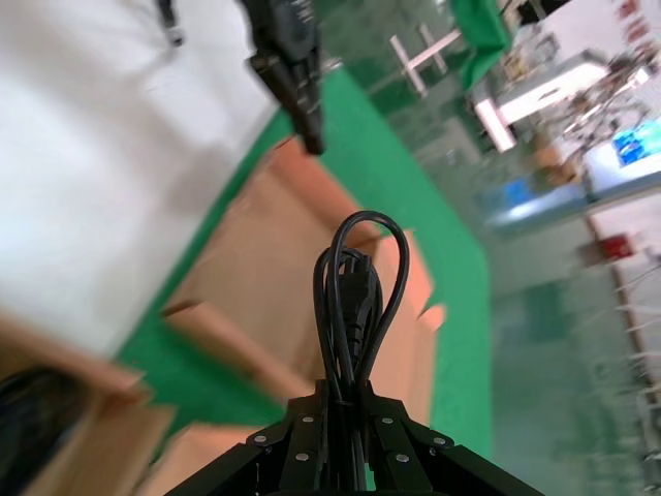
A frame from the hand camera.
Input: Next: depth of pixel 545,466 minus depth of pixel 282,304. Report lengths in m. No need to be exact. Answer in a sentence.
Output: The depth of pixel 545,466 minus the depth of pixel 282,304 comes out to 2.1 meters.
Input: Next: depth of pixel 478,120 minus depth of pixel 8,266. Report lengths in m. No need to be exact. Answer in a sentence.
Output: The depth of pixel 478,120 minus the depth of pixel 8,266 comes out to 4.2 meters.
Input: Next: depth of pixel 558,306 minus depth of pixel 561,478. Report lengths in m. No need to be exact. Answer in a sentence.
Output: The depth of pixel 558,306 minus the depth of pixel 561,478 comes out to 1.3 meters.
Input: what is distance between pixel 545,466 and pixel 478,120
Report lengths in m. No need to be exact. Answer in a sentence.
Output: distance from pixel 545,466 to pixel 478,120 is roughly 3.4 meters
